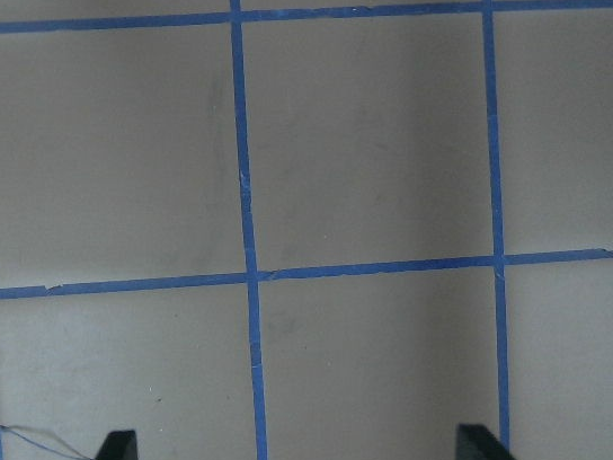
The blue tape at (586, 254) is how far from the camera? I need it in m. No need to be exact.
0.51
